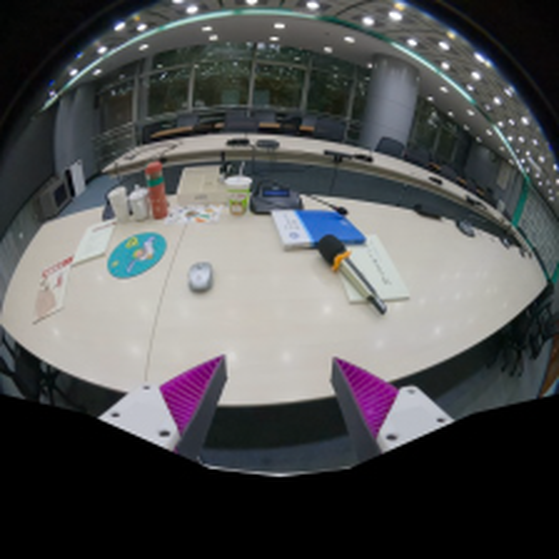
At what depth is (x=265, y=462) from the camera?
2.698ft

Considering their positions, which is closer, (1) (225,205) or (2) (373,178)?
(1) (225,205)

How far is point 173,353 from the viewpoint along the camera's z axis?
392mm

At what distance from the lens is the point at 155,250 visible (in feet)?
1.956

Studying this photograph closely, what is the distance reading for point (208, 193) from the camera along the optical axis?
2.585 ft

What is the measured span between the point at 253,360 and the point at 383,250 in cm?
55.7

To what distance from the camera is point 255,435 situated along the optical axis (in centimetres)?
94.2

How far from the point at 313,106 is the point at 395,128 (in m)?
2.380

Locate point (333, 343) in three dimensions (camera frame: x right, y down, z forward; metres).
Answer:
(0.116, 0.140, 0.453)

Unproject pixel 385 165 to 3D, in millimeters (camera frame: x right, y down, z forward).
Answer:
(1085, -1160, 1832)

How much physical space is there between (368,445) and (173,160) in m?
2.119

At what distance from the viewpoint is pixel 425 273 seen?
0.670 metres

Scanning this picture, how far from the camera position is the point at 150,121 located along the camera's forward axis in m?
3.275

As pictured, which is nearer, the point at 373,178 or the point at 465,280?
the point at 465,280

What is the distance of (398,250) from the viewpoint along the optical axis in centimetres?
73.9

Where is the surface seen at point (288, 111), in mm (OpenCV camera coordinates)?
(204, -4110, 4166)

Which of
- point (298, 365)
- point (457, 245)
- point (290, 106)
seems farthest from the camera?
point (290, 106)

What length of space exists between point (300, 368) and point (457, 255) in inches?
39.05

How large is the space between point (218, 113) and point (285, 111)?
64.29 inches

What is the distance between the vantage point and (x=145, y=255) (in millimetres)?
575

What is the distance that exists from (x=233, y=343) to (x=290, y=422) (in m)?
0.898

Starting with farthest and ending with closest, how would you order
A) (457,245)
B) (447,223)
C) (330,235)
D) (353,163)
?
1. (353,163)
2. (447,223)
3. (457,245)
4. (330,235)

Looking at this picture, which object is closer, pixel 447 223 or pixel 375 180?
pixel 447 223
